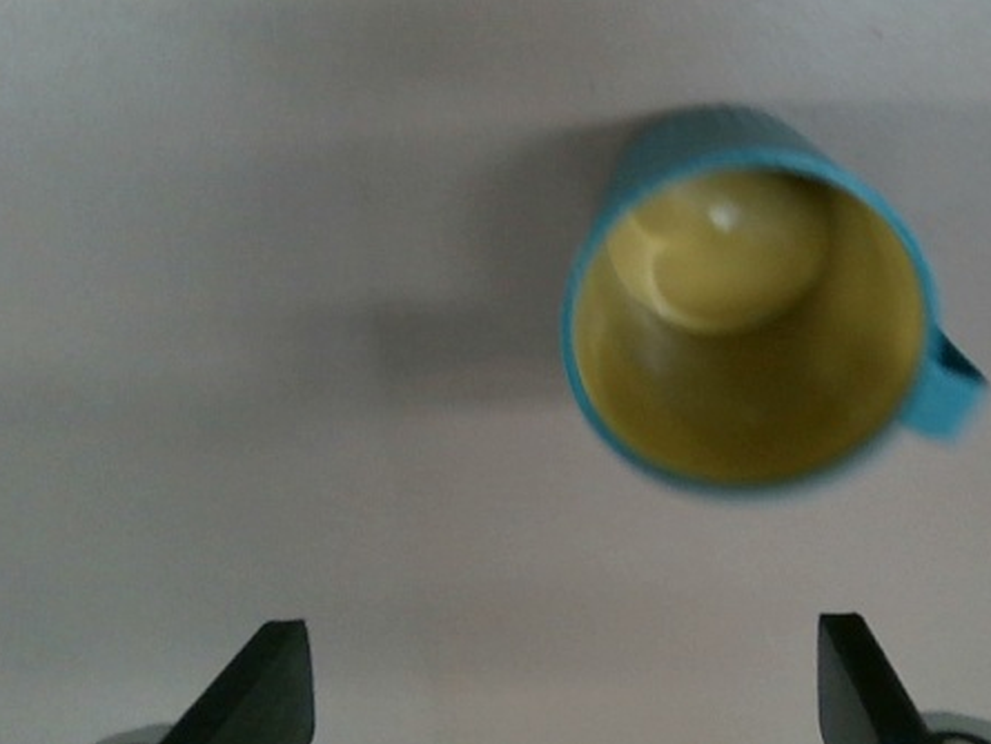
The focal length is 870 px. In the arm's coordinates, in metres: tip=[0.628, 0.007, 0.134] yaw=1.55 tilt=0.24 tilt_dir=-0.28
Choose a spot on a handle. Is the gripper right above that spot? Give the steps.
Handle: pixel (952, 390)
Going straight down, the gripper lands at: (610, 360)
Error right in the picture ≈ 0.091 m
Error up in the picture ≈ 0.019 m (measured in the arm's xy plane; from this camera angle, the point appears below the landing spot)
Picture right, in the arm's axes = (cos(yaw), sin(yaw)) = (cos(1.55), sin(1.55)) = (0.021, 1.000)
Picture up, in the arm's axes = (-sin(yaw), cos(yaw)) = (-1.000, 0.021)
Move = error right · picture right + error up · picture up = 0.091 · (0.021, 1.000) + 0.019 · (-1.000, 0.021) = (-0.017, 0.091) m
Target = tip + move = (0.628, 0.007) + (-0.017, 0.091) = (0.611, 0.098) m
Distance to move = √((-0.017)² + 0.091²) = 0.093 m
Lined up (within 0.02 m)? 0.093 ≥ 0.02, so no
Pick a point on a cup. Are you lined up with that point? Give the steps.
Cup: pixel (753, 337)
Going straight down, the gripper lands at: (610, 360)
Error right in the picture ≈ 0.046 m
Error up in the picture ≈ 0.013 m
Picture right, in the arm's axes = (cos(yaw), sin(yaw)) = (cos(1.55), sin(1.55)) = (0.021, 1.000)
Picture up, in the arm's axes = (-sin(yaw), cos(yaw)) = (-1.000, 0.021)
Move = error right · picture right + error up · picture up = 0.046 · (0.021, 1.000) + 0.013 · (-1.000, 0.021) = (-0.012, 0.046) m
Target = tip + move = (0.628, 0.007) + (-0.012, 0.046) = (0.616, 0.053) m
Distance to move = √((-0.012)² + 0.046²) = 0.048 m
Lined up (within 0.02 m)? 0.048 ≥ 0.02, so no
